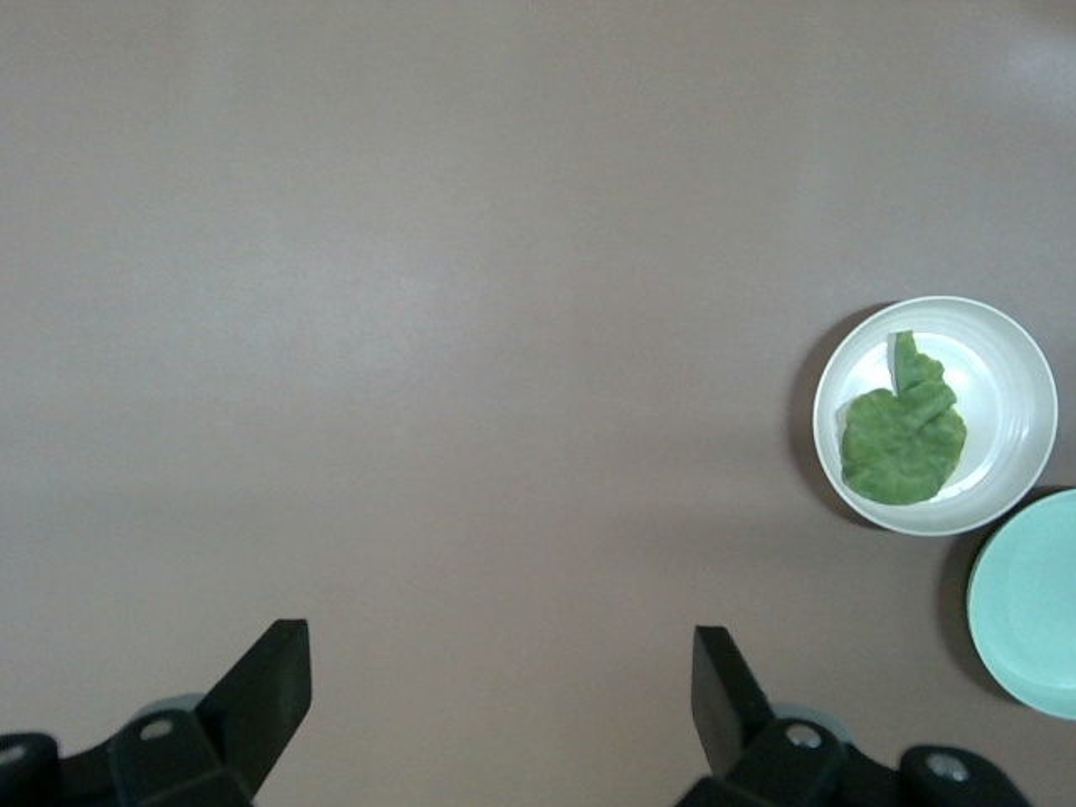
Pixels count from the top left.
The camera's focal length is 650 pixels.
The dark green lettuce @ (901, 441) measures 10 centimeters across.
